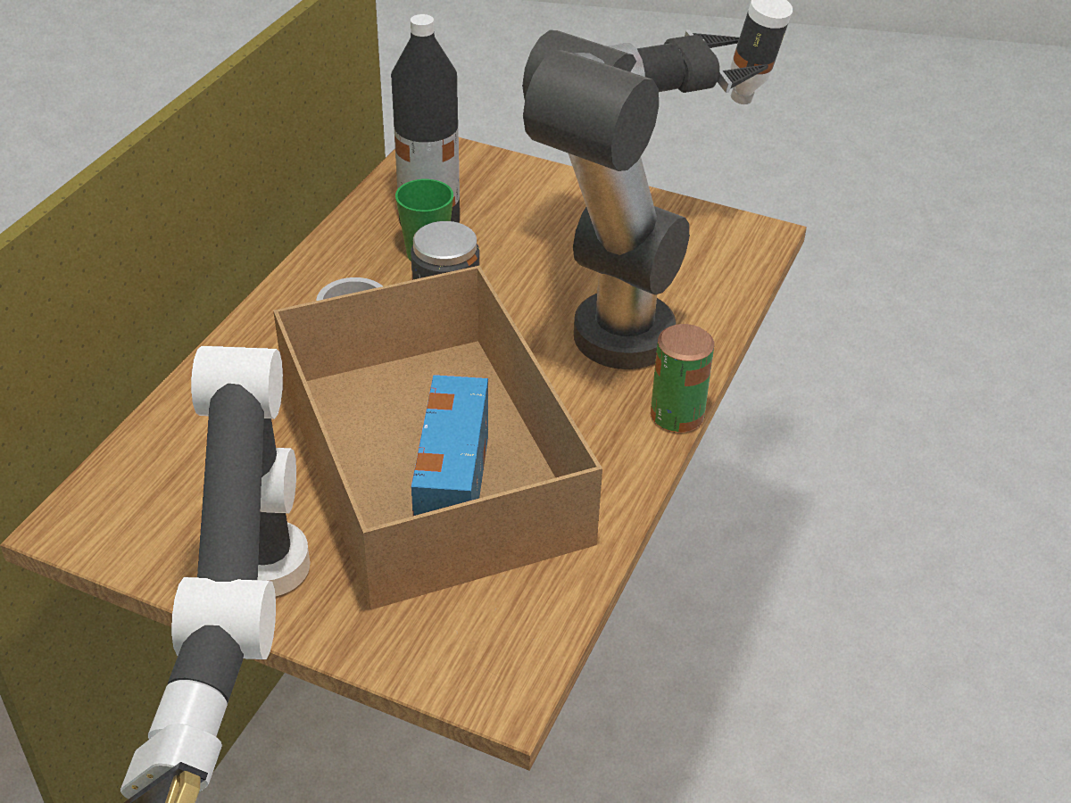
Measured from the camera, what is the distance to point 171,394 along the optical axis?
168.1cm

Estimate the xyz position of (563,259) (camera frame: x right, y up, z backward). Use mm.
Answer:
(39, 199, -1907)

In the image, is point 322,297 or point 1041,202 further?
point 1041,202

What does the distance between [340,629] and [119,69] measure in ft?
10.296

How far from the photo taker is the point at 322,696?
2.441m

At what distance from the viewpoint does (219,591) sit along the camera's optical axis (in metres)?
1.122

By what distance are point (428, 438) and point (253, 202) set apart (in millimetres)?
592

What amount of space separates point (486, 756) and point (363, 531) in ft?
3.647

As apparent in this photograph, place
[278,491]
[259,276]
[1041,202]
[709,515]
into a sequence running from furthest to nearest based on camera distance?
[1041,202] → [709,515] → [259,276] → [278,491]

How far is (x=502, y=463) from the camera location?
160.0 cm

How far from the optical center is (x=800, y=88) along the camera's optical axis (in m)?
4.099

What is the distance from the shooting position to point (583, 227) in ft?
5.415

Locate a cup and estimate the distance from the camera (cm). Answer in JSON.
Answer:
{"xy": [422, 206], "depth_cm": 189.2}

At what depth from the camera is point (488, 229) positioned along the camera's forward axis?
1.956 metres

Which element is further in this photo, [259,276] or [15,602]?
[259,276]

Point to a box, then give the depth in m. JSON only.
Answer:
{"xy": [452, 444], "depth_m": 1.486}

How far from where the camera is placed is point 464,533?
141.5cm

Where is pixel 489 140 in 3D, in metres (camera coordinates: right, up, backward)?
(-0.130, 0.736, -3.845)

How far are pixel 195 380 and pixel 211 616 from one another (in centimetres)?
25.2
